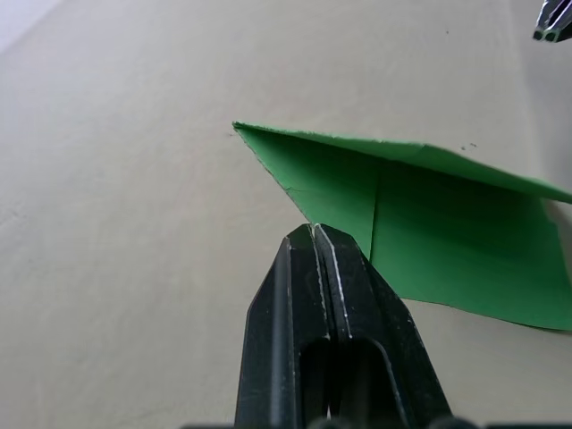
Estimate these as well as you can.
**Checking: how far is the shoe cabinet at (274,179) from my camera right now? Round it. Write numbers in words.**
Not in this picture

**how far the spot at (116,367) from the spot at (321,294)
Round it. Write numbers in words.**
Nine centimetres

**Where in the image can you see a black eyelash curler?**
Not in this picture

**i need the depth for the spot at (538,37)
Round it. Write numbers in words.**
Thirteen centimetres

